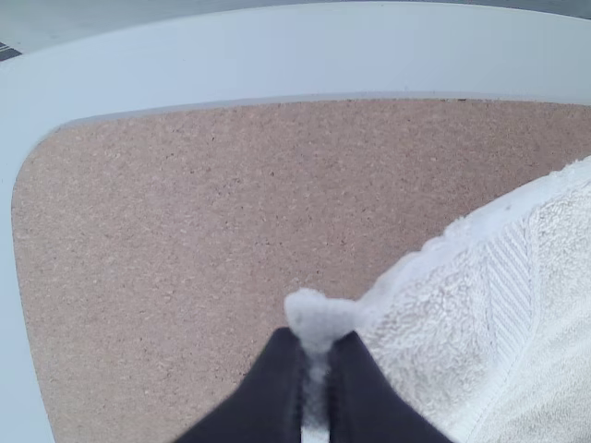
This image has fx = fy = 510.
How far does the spot at (126, 126) lie from the point of view of this shot? Report lengths in inches. A rough figure will do. Digits only. Answer: 8
What distance separates the spot at (510, 149) from the camera? Report lengths in inches. A rough figure will do. Digits only. Answer: 8
Find the distance between the spot at (146, 69) and the camera. Report lengths in inches. A rough figure will do. Digits only. Answer: 8
How far does the spot at (440, 188) lie from the point of view of this shot? Report lengths in inches. A rough figure will do. Digits only. Answer: 8
